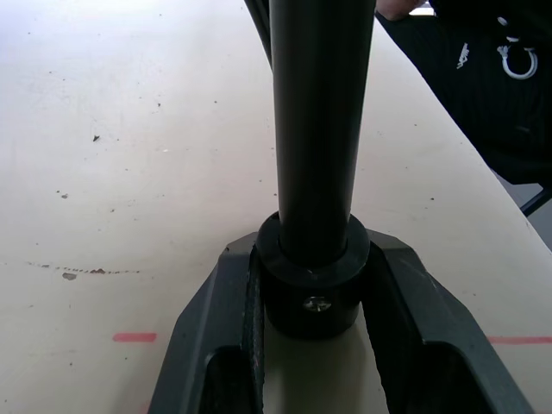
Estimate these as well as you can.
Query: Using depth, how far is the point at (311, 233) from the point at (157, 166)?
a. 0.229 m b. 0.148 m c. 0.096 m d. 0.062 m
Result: c.
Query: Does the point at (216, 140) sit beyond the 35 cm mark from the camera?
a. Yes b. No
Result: b.
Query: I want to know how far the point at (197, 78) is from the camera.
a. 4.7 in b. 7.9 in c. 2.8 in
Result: b.
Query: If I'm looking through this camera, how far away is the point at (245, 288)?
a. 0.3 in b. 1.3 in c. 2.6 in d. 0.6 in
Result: c.
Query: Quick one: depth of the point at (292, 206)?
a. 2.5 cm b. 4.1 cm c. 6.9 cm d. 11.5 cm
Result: c.
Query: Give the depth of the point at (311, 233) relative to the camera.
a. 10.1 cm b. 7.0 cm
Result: b.
